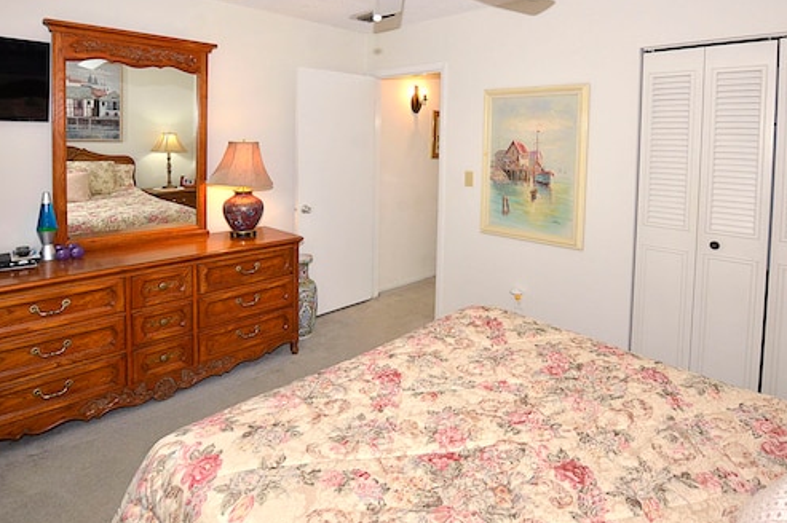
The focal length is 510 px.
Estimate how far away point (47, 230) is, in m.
2.730
